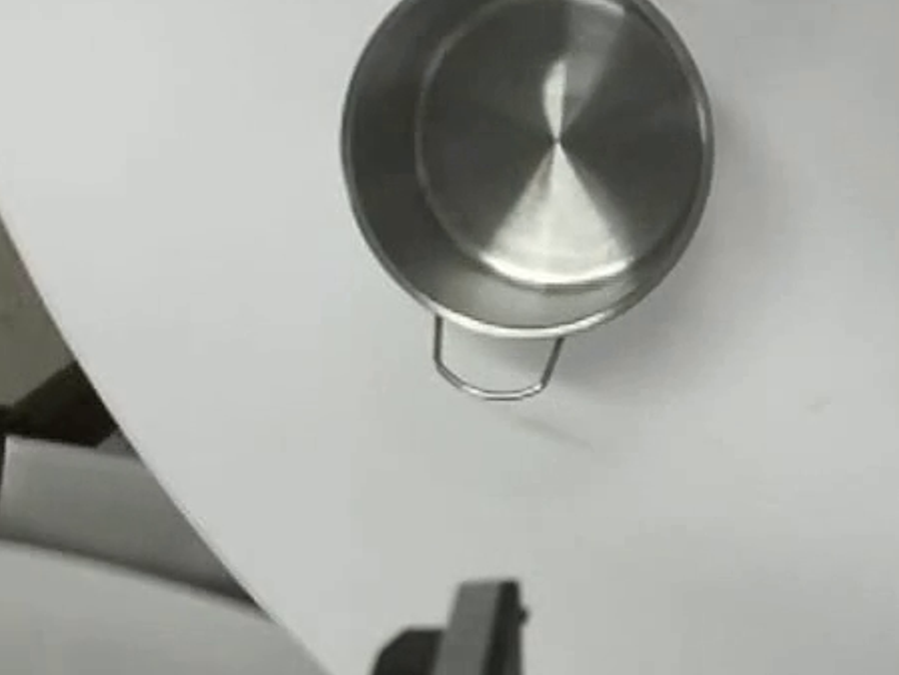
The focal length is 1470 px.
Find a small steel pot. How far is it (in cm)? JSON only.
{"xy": [529, 151], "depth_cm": 43.6}
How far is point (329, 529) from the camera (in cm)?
48.0
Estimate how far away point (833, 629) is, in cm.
47.4
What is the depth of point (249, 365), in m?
0.467
